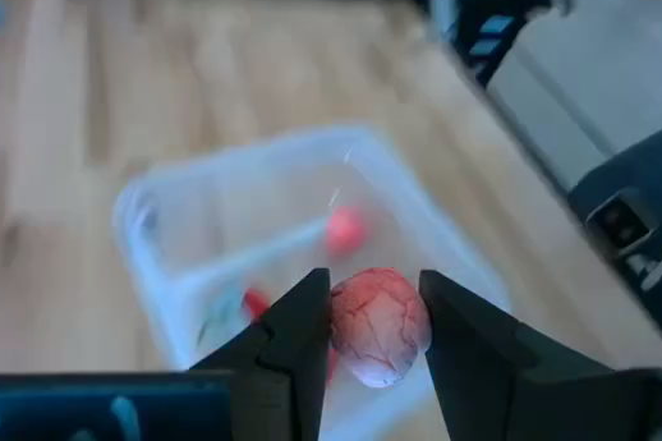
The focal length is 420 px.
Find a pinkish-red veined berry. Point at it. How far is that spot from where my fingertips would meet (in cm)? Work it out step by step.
Where the fingertips would meet: at (374, 287), depth ≈ 11.0 cm
Pinkish-red veined berry: at (373, 325), depth ≈ 8.8 cm
Ahead = object depth - fingertip depth = 8.8 - 11.0 = -2.2 cm
Right of the fingertips ≈ -0.2 cm
Down from the fingertips ≈ 0.5 cm
Total distance = sqrt(ahead^2 + right^2 + down^2) = sqrt((-2.2)^2 + (-0.2)^2 + 0.5^2) = 2.3 cm
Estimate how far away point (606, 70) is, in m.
2.094
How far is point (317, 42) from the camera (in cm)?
47.0
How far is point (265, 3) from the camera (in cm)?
49.5
